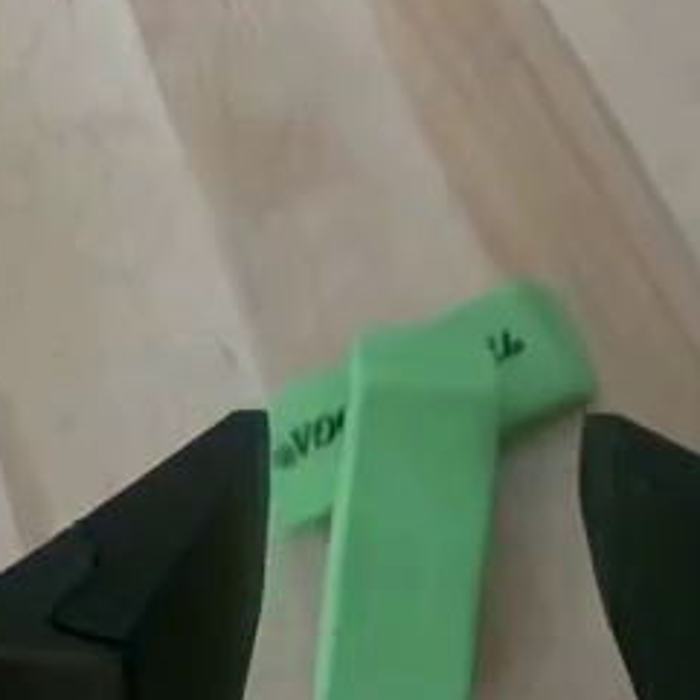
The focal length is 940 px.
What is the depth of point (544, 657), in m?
0.141
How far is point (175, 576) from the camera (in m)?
0.069
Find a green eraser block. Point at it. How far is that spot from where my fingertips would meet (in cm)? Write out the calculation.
Where the fingertips would meet: at (426, 449), depth ≈ 11.0 cm
Green eraser block: at (410, 524), depth ≈ 13.4 cm
Ahead = object depth - fingertip depth = 13.4 - 11.0 = 2.4 cm
Right of the fingertips ≈ 0.0 cm
Down from the fingertips ≈ 1.5 cm
Distance = √(ahead² + right² + down²) = √(2.4² + 0.0² + 1.5²) = 2.8 cm
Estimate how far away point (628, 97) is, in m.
0.176
